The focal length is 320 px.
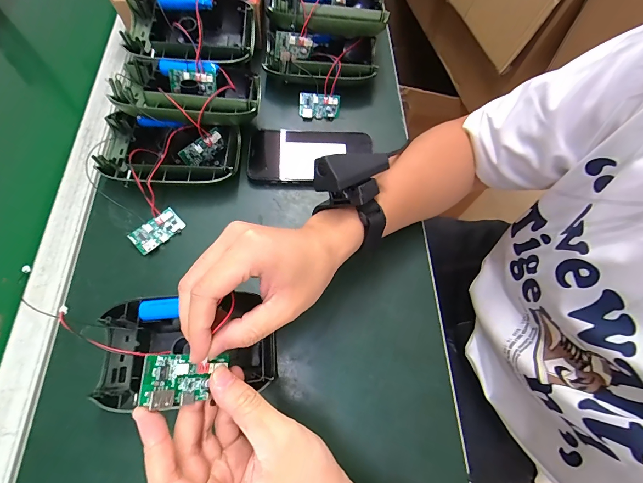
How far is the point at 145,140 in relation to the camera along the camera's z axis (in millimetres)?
414

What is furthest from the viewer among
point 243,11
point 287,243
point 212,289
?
point 243,11

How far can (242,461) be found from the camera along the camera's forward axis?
22.4 cm

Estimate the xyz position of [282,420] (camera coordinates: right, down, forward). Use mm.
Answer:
(-26, 117, 209)

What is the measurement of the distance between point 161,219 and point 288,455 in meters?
0.28

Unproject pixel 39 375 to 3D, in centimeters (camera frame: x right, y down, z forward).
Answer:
(-27.0, 12.8, 30.7)

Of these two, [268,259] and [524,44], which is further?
[524,44]

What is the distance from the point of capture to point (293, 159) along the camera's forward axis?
63.8 cm

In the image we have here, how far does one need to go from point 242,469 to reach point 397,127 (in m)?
0.43

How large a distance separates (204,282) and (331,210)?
0.453 feet

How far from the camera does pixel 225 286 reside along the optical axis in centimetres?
20.5

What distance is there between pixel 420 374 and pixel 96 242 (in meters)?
0.38

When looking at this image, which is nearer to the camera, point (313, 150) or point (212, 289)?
point (212, 289)

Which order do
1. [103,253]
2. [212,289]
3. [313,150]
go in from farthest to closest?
1. [313,150]
2. [103,253]
3. [212,289]

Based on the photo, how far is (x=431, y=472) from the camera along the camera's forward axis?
0.29 metres

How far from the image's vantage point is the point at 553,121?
27.8cm

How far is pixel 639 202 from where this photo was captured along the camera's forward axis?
0.698 feet

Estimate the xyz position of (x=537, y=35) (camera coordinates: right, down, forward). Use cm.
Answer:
(32.6, -31.1, 48.3)

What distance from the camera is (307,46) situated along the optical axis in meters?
0.43

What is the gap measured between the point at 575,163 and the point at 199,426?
0.36 m

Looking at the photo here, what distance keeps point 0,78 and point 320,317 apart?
41.23 inches

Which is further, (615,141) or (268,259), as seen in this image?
(615,141)

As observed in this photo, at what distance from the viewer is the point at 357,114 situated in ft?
1.49
